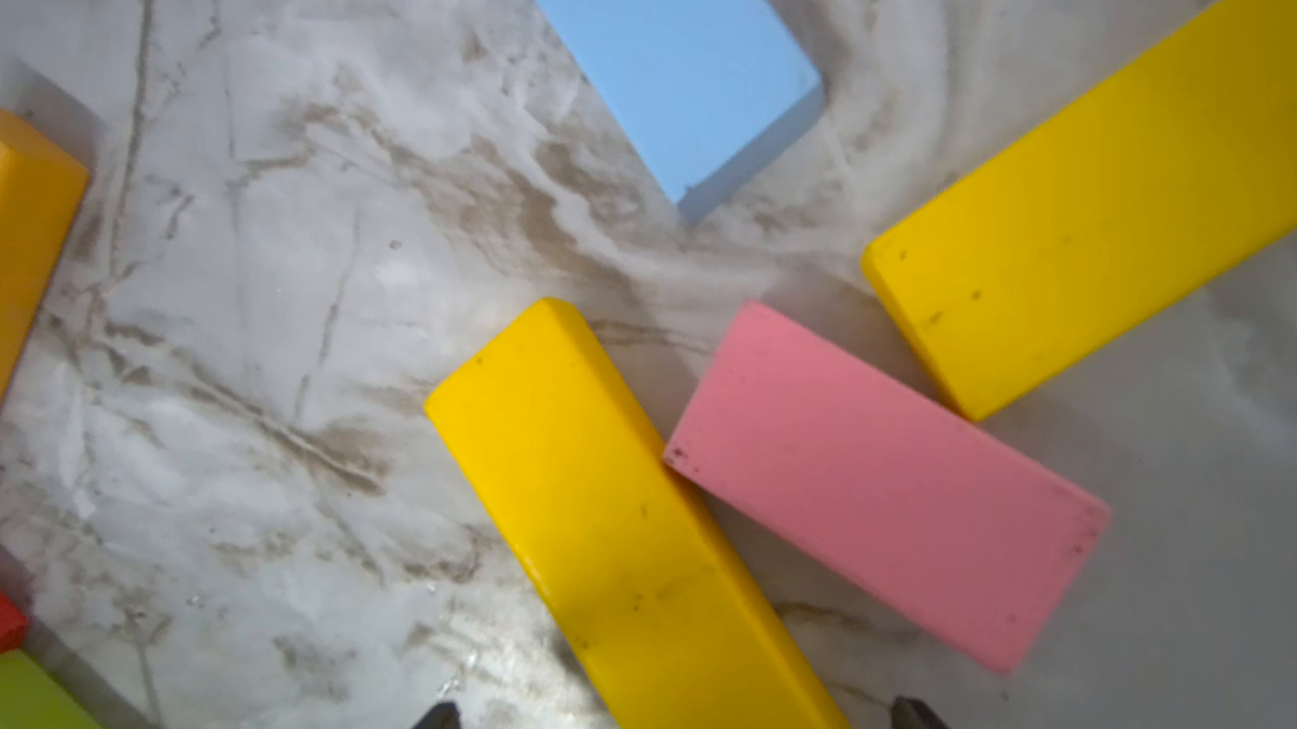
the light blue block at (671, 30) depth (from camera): 0.091 metres
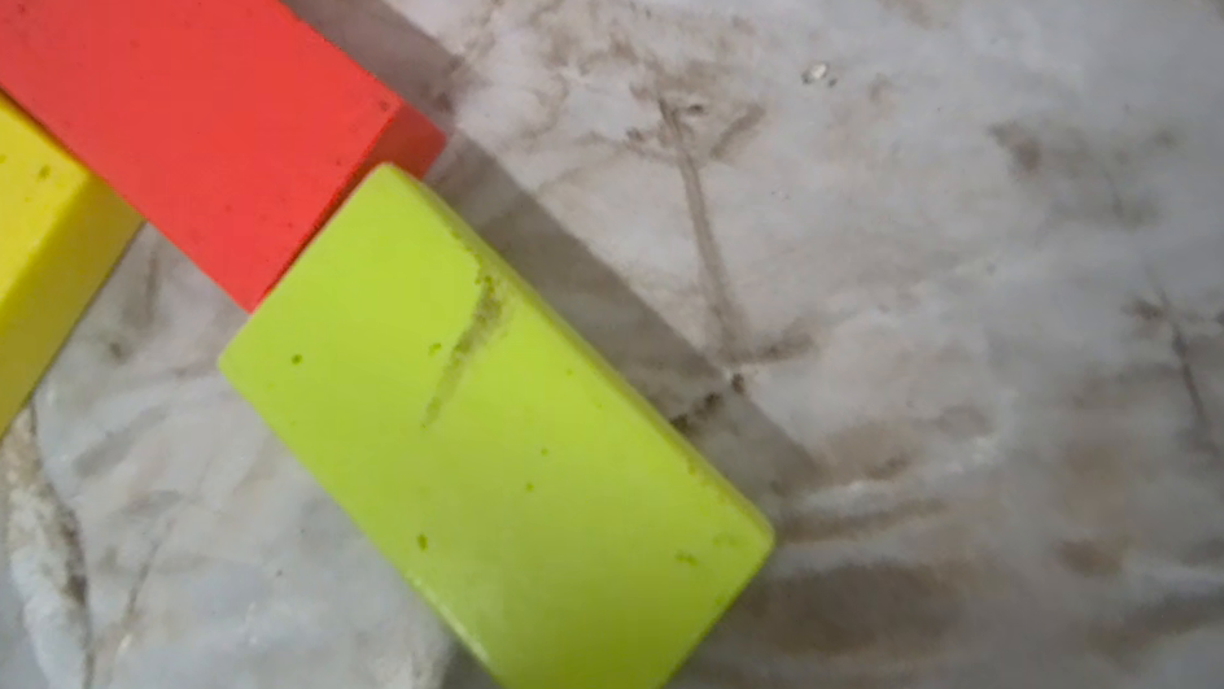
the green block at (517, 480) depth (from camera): 0.094 metres
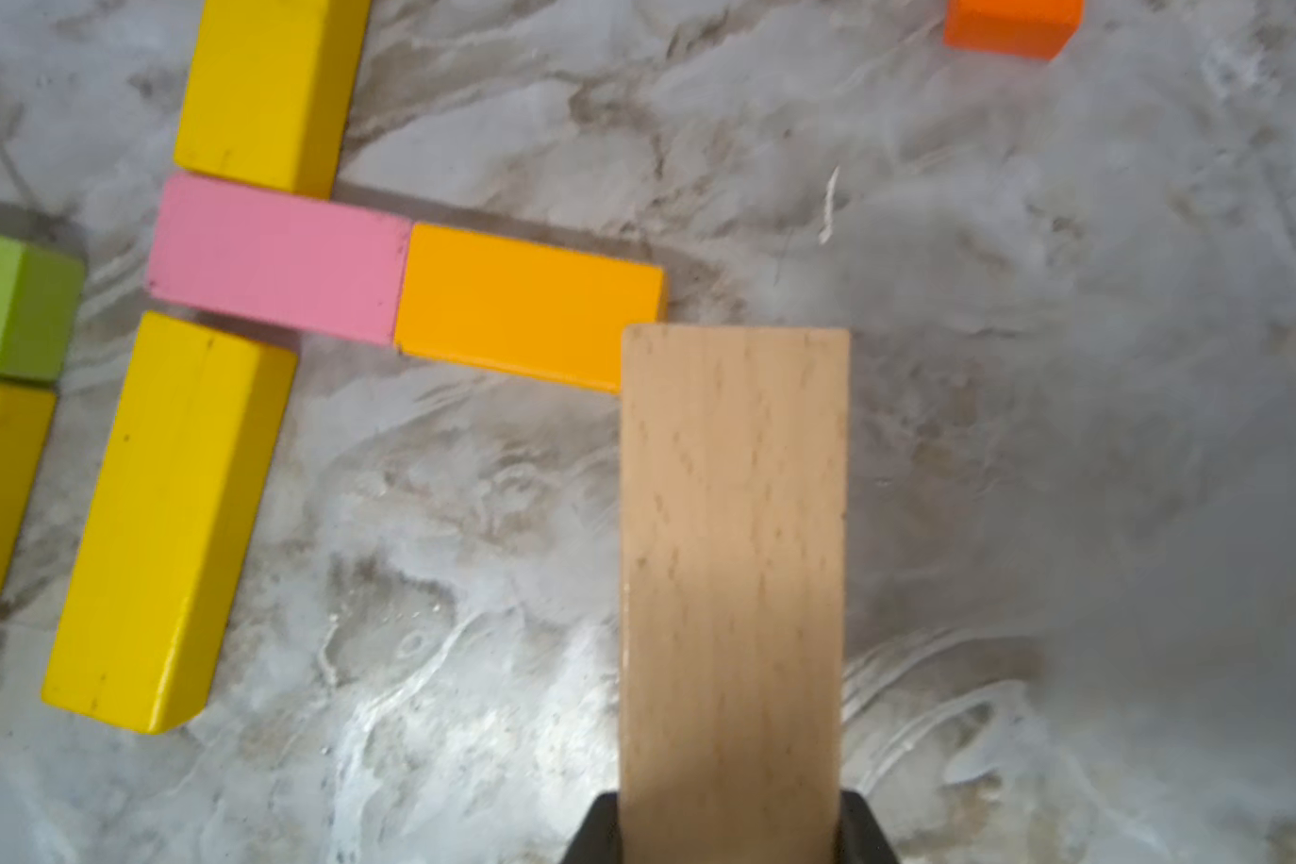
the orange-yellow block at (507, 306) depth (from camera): 0.148 metres
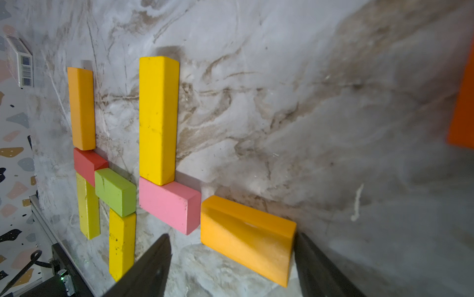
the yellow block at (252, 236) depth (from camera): 0.095 metres
